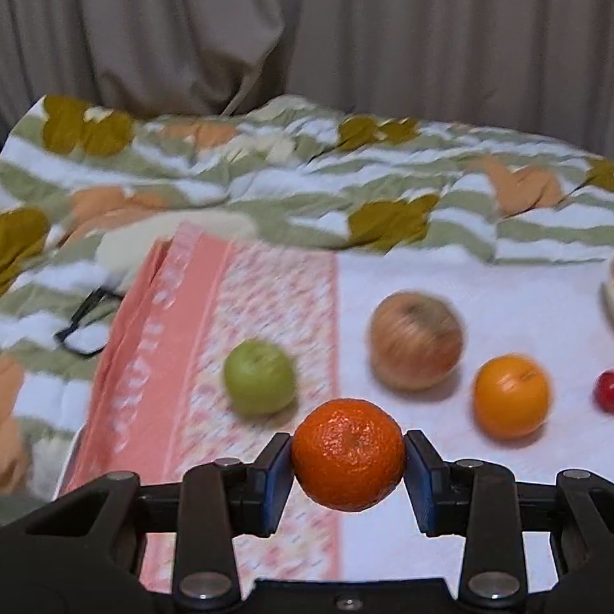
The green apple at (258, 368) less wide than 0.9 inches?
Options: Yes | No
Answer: No
